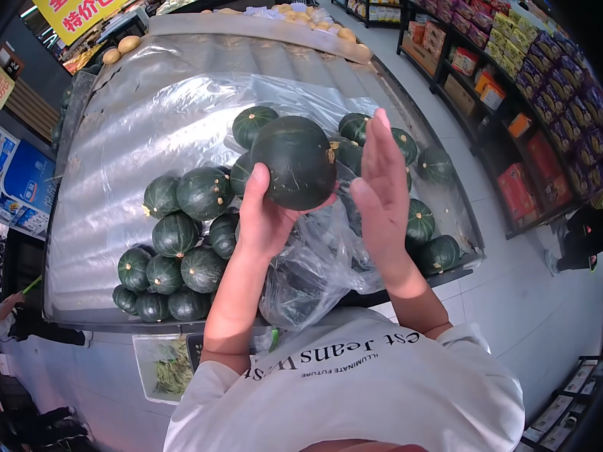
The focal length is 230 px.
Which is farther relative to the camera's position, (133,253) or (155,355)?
(155,355)

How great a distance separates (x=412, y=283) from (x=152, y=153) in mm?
554

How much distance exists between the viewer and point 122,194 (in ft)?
1.43

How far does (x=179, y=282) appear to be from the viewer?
1.325 ft

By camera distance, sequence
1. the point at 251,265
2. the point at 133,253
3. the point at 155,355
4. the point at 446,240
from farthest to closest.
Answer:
the point at 155,355, the point at 133,253, the point at 446,240, the point at 251,265

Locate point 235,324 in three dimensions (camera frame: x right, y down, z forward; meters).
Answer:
(-0.089, 0.137, 0.291)

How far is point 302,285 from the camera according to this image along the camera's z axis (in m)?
0.29

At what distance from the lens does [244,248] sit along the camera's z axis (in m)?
0.24

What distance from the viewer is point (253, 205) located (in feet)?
0.66

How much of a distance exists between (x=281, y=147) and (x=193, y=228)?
28.9 centimetres

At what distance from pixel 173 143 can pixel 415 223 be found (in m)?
0.52

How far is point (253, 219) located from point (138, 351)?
139.3 centimetres

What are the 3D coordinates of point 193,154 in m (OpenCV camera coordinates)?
(-0.224, -0.154, 0.434)

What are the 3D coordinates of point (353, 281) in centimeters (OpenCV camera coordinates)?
(6.4, 6.7, 27.3)

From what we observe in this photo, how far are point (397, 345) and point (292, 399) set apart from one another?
138mm

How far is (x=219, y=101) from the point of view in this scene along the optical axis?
421mm

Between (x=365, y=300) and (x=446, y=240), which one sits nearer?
(x=446, y=240)

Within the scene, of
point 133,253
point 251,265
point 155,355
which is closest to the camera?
point 251,265

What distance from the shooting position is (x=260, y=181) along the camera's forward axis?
0.610ft

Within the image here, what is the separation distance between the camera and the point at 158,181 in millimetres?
374

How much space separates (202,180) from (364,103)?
1.599ft

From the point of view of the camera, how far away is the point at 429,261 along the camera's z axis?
38.3cm

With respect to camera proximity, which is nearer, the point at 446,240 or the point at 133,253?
the point at 446,240
